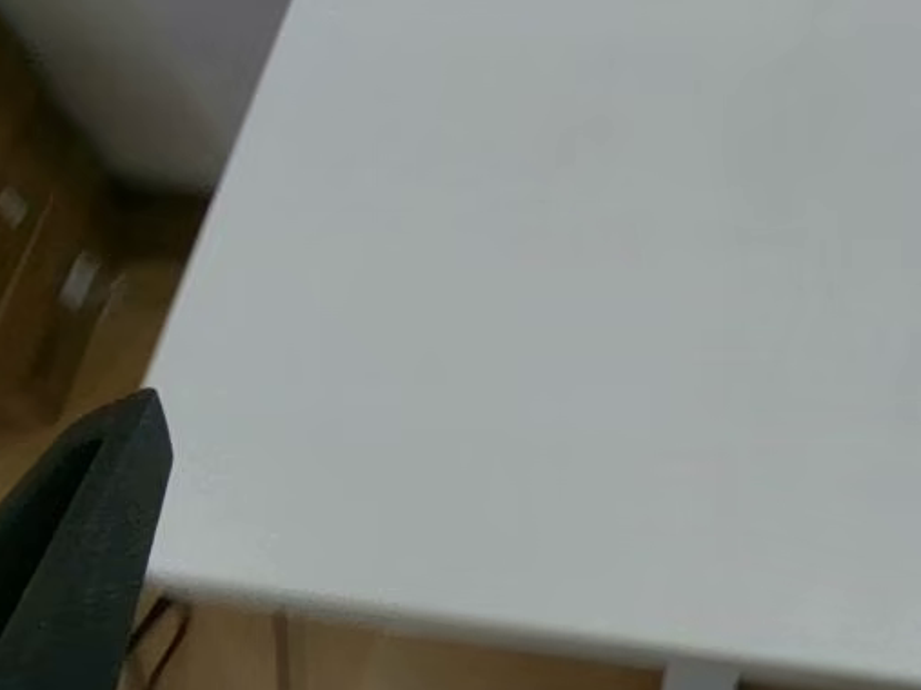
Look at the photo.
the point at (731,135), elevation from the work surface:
0.0 cm.
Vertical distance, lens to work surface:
31.6 cm.
